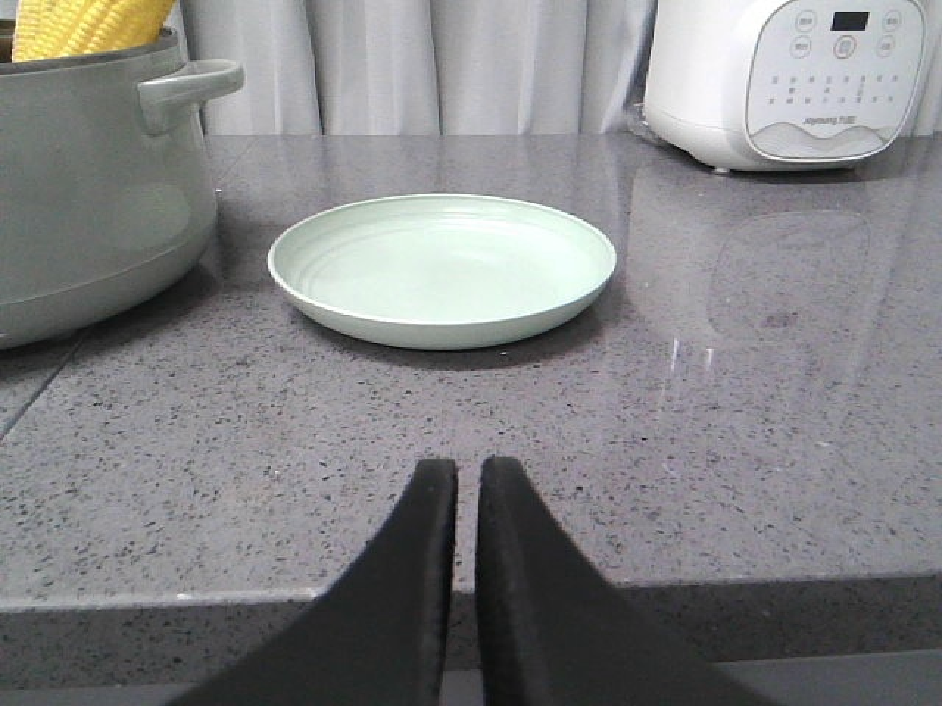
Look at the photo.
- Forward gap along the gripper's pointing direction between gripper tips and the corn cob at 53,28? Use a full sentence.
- Depth-wise, along the approach, the corn cob at 53,28 lies in front of the fingers by 30.7 centimetres.
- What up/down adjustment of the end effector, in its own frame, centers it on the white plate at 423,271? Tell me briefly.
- Move the gripper 5.5 centimetres down.
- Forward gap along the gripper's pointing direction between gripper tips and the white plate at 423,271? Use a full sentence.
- Depth-wise, along the approach, the white plate at 423,271 lies in front of the fingers by 33.0 centimetres.
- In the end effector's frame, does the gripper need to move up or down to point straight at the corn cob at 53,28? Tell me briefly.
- You'd move up.
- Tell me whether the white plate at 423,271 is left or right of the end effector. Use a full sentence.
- Compared with the jaws, the white plate at 423,271 is off to the left.
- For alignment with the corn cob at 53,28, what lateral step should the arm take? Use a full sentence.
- Measured left/right from the fingertips, the corn cob at 53,28 sits 20.8 centimetres left.
